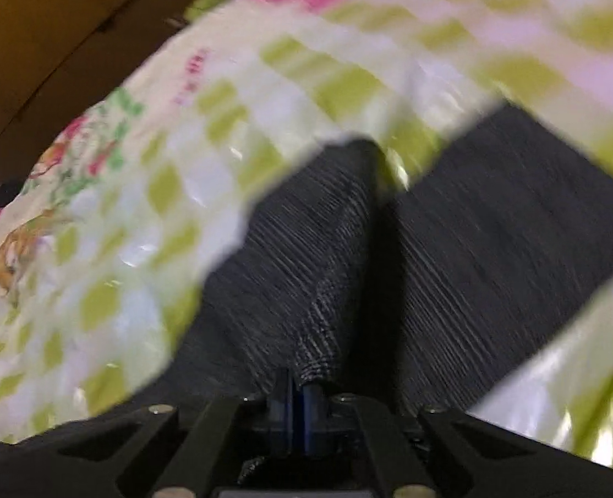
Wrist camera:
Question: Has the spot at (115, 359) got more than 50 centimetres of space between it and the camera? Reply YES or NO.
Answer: NO

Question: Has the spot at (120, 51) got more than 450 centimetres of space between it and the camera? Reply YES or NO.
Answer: NO

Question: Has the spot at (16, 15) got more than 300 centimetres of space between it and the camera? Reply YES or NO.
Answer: NO

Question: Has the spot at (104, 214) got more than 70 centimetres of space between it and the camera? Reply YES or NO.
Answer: NO

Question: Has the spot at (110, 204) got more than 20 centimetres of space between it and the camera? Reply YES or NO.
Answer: YES

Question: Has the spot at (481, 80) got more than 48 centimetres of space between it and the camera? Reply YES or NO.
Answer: NO

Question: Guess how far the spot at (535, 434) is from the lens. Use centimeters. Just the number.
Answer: 12.9

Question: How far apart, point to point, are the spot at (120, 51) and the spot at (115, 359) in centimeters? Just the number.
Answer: 204.4

